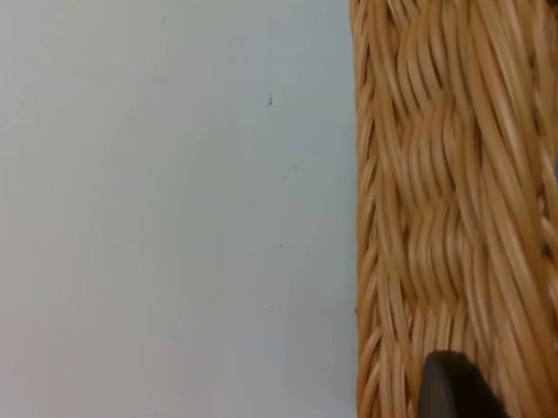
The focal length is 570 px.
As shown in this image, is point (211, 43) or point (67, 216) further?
point (211, 43)

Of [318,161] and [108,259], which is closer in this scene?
[108,259]

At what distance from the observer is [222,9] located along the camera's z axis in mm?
318

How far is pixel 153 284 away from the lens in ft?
0.870

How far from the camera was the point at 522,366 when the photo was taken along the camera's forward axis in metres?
0.093

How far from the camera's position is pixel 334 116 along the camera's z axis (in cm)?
35.2

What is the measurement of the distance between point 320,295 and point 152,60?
153mm

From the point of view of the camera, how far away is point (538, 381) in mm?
114

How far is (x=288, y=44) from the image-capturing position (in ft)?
1.120

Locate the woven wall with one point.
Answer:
(434, 224)

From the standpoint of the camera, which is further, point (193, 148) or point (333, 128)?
point (333, 128)

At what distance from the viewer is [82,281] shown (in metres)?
0.247

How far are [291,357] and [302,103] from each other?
14.5 centimetres

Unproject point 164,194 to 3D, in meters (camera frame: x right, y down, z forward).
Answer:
(-0.055, -0.007, 0.279)

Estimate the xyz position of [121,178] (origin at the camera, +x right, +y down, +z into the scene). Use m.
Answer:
(-0.073, -0.014, 0.268)

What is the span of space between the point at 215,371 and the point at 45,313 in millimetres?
85

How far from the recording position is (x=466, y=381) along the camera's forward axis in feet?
0.322

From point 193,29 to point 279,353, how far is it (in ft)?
0.576
